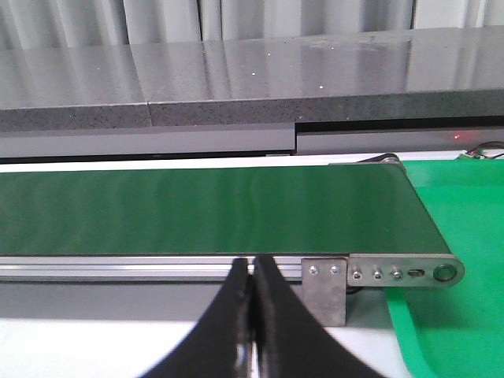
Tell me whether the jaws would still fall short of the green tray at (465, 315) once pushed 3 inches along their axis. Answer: Yes
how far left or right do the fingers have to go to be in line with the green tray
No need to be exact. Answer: 7 inches to the right
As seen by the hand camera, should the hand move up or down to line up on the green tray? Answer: Down
